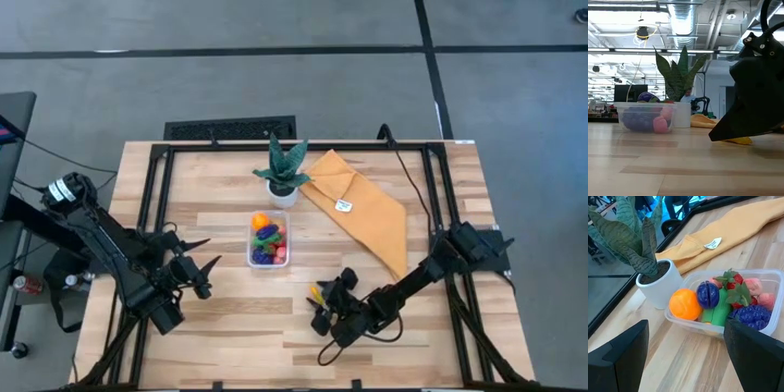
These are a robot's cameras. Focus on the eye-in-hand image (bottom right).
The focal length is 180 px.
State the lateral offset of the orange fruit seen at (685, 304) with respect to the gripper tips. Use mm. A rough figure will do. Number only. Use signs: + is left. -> -16
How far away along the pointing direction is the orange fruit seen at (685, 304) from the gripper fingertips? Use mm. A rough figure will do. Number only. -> 158
